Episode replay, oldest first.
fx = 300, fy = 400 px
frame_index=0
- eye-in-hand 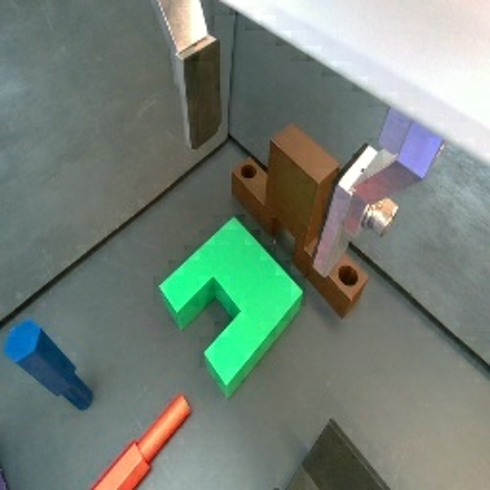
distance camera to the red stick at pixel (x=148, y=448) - 24.0 cm
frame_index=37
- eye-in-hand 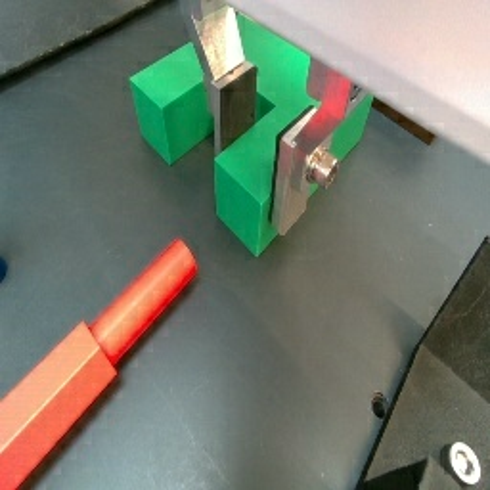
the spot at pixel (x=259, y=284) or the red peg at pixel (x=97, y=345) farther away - the spot at pixel (x=259, y=284)
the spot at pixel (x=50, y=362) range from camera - 10.3 cm
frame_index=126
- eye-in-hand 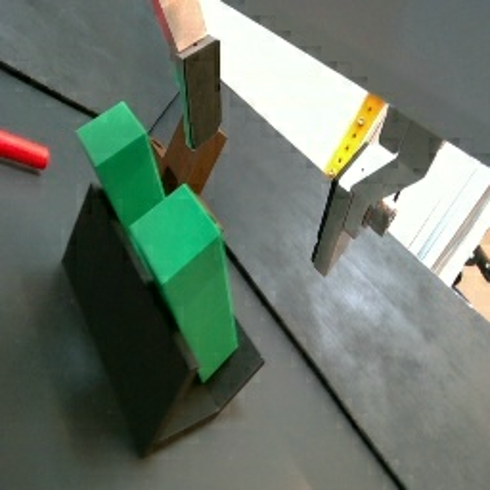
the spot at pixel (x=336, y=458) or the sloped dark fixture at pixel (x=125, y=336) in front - the sloped dark fixture at pixel (x=125, y=336)
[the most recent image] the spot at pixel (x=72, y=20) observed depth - 41.7 cm
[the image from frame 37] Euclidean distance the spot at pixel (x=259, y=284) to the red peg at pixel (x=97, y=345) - 7.2 cm
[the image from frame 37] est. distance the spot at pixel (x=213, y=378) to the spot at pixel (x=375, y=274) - 8.8 cm
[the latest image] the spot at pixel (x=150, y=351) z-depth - 14.9 cm
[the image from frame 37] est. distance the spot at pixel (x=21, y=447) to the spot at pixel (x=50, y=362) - 2.0 cm
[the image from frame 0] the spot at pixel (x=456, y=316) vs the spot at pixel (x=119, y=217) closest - the spot at pixel (x=456, y=316)
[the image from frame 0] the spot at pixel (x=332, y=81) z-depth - 35.7 cm
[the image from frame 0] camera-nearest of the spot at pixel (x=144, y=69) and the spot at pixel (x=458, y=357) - the spot at pixel (x=458, y=357)
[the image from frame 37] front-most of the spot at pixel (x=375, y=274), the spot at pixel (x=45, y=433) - the spot at pixel (x=45, y=433)
